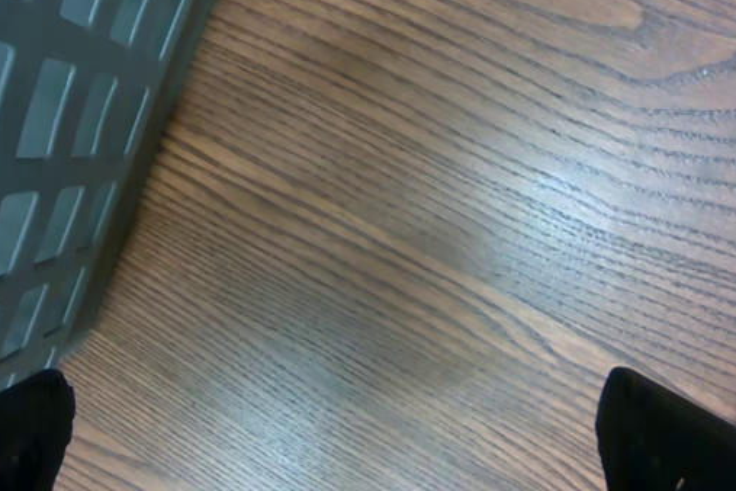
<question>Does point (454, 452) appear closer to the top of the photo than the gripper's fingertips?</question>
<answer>no</answer>
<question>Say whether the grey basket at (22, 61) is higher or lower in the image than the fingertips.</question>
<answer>higher</answer>
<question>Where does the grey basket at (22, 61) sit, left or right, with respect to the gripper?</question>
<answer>left</answer>
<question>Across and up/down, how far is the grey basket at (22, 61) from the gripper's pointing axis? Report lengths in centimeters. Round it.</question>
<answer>8 cm to the left, 6 cm up</answer>
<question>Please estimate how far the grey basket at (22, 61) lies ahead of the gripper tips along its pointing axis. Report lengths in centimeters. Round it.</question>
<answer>roughly 6 cm</answer>
